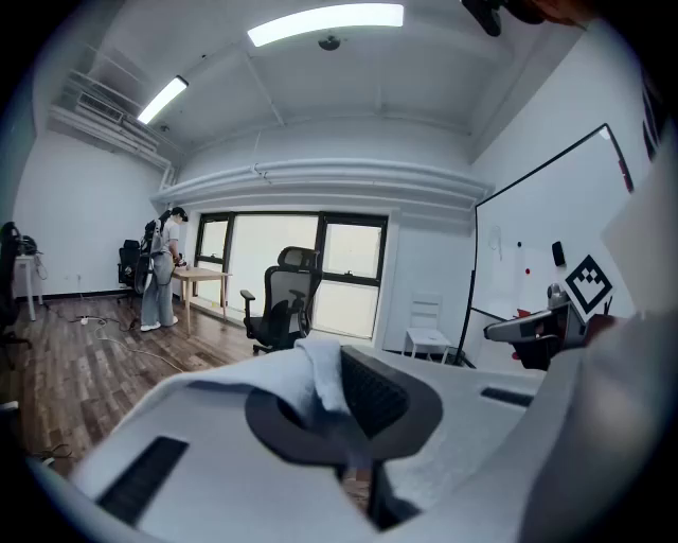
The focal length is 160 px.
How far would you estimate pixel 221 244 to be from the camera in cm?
257.1

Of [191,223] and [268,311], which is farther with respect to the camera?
[191,223]

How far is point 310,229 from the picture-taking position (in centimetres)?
230.8

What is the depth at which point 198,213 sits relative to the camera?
2.554 metres

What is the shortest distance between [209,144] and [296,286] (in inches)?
138.37

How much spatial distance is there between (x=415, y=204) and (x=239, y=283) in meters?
2.929

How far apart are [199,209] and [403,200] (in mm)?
3469

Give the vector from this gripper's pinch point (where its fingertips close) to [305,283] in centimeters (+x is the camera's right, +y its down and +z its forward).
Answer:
(-28.0, 7.9, 119.1)

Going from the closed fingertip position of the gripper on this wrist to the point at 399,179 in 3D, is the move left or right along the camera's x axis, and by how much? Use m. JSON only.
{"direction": "right", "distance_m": 0.638}

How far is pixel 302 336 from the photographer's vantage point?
1.289 m

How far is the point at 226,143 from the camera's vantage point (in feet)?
6.976

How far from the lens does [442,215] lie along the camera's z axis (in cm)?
175.4

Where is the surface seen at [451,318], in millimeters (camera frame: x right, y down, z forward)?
(1392, 629, 1684)

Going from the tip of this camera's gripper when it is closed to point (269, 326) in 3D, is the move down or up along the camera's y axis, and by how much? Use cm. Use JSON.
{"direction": "down", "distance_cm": 39.3}

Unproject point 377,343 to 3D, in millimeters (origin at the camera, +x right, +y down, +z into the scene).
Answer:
(473, 915, 1807)

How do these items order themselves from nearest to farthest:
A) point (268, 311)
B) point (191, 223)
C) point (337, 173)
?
point (268, 311) → point (337, 173) → point (191, 223)

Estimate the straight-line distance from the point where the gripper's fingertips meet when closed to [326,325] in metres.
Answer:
2.305

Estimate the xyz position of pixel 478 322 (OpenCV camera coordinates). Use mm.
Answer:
(1523, 604, 1370)

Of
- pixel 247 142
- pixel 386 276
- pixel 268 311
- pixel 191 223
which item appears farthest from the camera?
pixel 191 223

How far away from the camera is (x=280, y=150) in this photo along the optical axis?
1.944 metres

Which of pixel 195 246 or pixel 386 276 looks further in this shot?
pixel 195 246

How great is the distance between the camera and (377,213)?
206.3cm

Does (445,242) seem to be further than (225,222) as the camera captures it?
No

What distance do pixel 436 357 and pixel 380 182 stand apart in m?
2.257

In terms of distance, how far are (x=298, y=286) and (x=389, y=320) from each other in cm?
118.6

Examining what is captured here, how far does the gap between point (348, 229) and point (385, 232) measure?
1.697ft

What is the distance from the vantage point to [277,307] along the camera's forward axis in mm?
1160
